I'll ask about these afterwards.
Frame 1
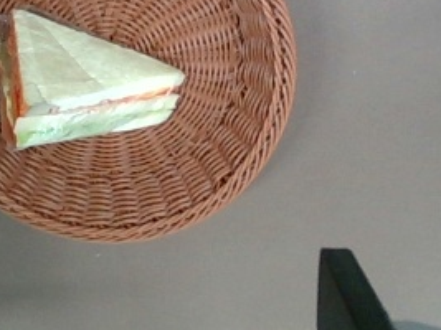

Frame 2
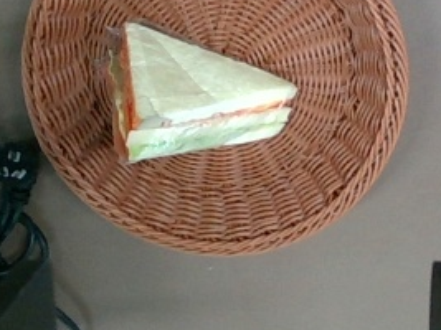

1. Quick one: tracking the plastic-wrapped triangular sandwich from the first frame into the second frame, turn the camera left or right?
Right
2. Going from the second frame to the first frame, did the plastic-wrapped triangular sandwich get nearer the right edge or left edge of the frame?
Left edge
